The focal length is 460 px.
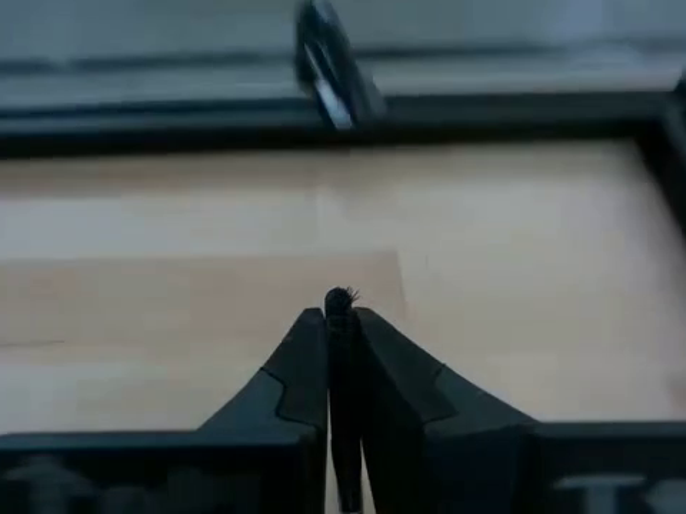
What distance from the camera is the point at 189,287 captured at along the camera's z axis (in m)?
0.173

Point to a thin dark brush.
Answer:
(339, 309)

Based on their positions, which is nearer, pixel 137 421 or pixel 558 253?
pixel 137 421

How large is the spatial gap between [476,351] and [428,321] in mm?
20

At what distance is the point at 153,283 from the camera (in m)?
0.172

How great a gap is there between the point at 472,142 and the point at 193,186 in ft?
0.402

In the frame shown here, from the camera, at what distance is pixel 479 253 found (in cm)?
18.9

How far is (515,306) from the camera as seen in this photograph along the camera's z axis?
18.0 centimetres

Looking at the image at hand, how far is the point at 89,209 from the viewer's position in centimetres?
18.3

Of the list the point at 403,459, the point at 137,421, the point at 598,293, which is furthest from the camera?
the point at 598,293

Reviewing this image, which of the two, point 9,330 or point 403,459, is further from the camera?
point 9,330

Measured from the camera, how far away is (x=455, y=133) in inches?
8.04

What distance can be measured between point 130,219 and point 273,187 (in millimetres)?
60

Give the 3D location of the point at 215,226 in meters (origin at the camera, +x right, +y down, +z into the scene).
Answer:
(-0.052, -0.012, 0.184)

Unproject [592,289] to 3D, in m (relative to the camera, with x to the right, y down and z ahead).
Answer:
(0.094, 0.012, 0.185)

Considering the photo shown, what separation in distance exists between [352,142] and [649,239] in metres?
0.126

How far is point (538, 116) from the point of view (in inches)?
8.05

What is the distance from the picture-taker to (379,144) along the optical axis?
204mm
